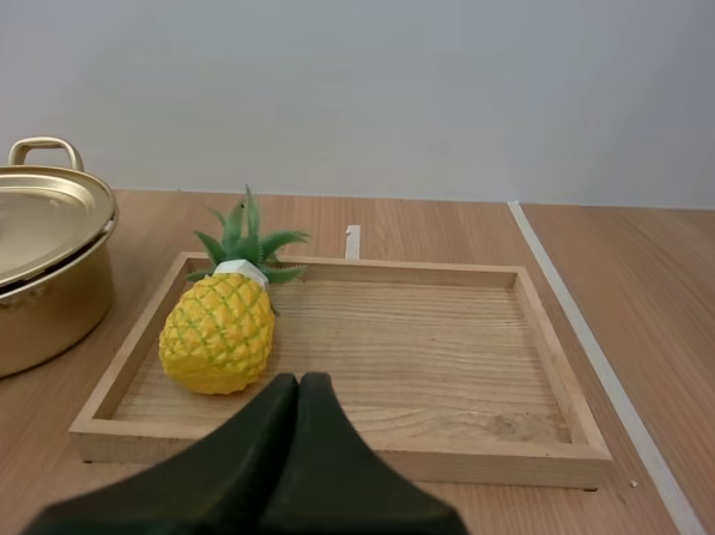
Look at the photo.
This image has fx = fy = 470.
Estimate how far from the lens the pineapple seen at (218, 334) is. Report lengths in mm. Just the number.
234
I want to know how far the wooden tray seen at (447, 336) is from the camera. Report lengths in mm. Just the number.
306
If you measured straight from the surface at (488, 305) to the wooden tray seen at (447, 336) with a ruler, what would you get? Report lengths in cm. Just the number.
4.7
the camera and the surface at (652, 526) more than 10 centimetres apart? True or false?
true
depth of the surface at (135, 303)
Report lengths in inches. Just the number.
13.2
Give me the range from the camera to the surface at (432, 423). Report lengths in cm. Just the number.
25.1
